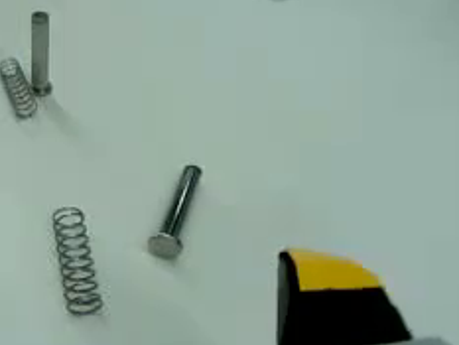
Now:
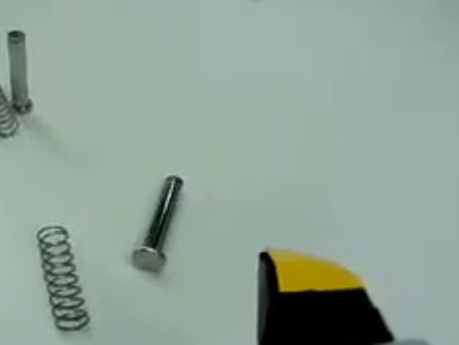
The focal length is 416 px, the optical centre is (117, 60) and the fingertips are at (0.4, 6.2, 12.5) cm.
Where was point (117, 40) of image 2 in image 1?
[137, 30]
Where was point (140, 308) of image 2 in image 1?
[154, 295]
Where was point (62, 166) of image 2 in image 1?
[78, 150]
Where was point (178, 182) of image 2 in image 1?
[197, 171]
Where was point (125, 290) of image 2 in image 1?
[139, 276]
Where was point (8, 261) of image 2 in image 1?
[18, 243]
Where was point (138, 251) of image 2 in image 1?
[155, 237]
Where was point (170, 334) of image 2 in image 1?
[184, 323]
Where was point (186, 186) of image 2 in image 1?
[204, 176]
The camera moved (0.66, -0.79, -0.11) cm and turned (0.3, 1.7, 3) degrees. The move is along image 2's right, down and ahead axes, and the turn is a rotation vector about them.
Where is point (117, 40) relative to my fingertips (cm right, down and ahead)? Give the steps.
Same point in image 1: (137, 30)
Lens distortion: small
Corrected for the turn = (137, 30) rotated by (-0.3, -1.7, -3) degrees = (123, 32)
Shift in y = 32 − 40 = -8 px, too small to triangulate
Estimated depth ≈ 37.9 cm
Right of the camera = (x − centre x) × depth / focal length = (117 − 117) × 37.9 / 416 = 0.0 cm
Down from the camera = (y − centre y) × depth / focal length = (40 − 60) × 37.9 / 416 = -1.8 cm
Offset = (right, down, depth) − fingertips = (0.0, -1.8, 37.9) − (0.4, 6.2, 12.5) = (-0.4, -8.0, 25.4) cm
Between the fingers? no
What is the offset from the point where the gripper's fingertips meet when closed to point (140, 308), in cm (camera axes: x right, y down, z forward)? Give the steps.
Same point in image 1: (154, 295)
Lens distortion: too large to triangulate
Estimated depth ≈ 16.8 cm
Right of the camera ≈ 1.1 cm
Down from the camera ≈ 11.5 cm
Offset = (right, down, depth) − fingertips = (1.1, 11.5, 16.8) − (0.4, 6.2, 12.5) = (0.7, 5.3, 4.3) cm
Between the fingers? no
